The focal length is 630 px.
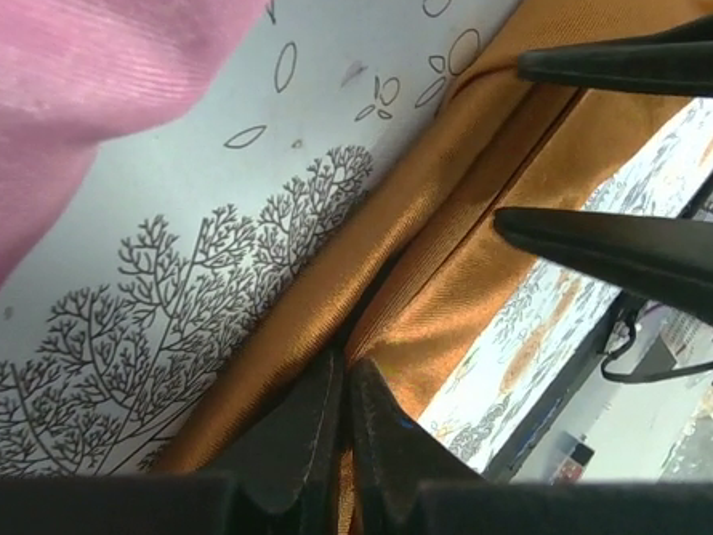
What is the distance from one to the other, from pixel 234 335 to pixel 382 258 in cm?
3.4

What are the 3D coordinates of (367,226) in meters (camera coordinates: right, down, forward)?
(0.002, -0.008, 0.128)

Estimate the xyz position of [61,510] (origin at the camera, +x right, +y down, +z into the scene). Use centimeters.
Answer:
(-1.5, 1.3, 3.2)

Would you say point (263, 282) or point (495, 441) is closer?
point (263, 282)

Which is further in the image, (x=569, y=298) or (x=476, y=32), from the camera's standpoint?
(x=569, y=298)

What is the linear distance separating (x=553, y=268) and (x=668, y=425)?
8.462 ft

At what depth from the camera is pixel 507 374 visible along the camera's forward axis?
0.32m

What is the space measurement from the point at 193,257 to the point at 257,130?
0.02 metres

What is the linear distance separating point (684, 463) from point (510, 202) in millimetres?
2943

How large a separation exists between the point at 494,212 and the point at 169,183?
71 mm

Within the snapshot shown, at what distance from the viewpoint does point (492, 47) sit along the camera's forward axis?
137 mm

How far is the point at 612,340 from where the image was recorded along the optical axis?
0.53 m

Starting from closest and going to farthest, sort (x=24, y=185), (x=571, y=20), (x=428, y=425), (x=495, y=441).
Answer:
(x=24, y=185) → (x=571, y=20) → (x=428, y=425) → (x=495, y=441)

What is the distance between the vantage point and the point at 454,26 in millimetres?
127

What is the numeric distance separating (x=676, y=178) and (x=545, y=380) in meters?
0.16

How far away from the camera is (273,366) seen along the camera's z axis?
121mm

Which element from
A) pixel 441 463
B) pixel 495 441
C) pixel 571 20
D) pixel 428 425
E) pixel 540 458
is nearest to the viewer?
pixel 441 463

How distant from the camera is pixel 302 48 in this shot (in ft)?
0.32

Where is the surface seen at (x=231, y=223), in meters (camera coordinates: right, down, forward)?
(-0.021, -0.007, 0.105)

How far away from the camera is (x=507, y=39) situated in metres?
0.14

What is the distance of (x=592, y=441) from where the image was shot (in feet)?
3.15

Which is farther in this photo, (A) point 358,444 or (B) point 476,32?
(B) point 476,32

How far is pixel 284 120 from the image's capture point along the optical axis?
0.336 ft
